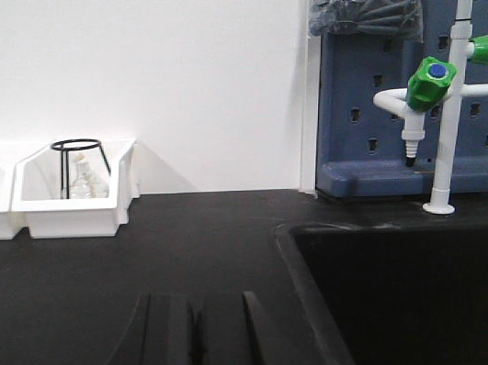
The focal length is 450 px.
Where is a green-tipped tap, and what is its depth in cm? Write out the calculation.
Pixel: (429, 82)
Opposite edges: (413, 75), (444, 94)
Apparent size = √((444 - 413)² + (94 - 75)²) = 36 px
Physical size ≈ 3.8 cm
Depth = focal length · physical size / apparent size = 450 · 3.8 / 36 = 47.5 cm
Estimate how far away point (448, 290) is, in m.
0.688
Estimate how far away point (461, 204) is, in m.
0.733
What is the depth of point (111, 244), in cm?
66.1
